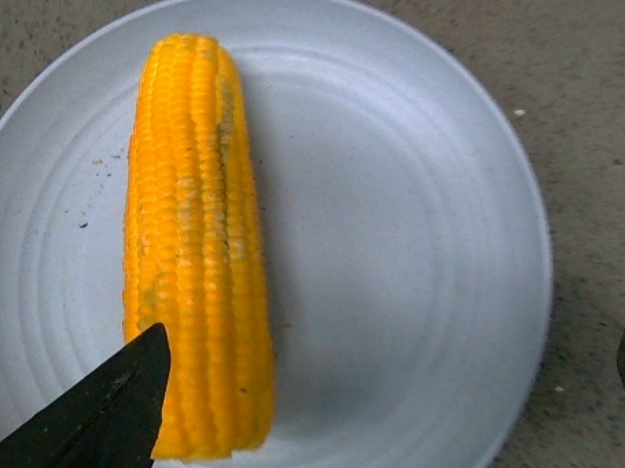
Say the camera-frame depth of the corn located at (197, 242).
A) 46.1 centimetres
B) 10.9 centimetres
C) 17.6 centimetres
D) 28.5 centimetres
C
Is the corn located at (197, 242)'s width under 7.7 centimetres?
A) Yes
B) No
A
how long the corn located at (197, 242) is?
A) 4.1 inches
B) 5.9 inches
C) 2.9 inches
B
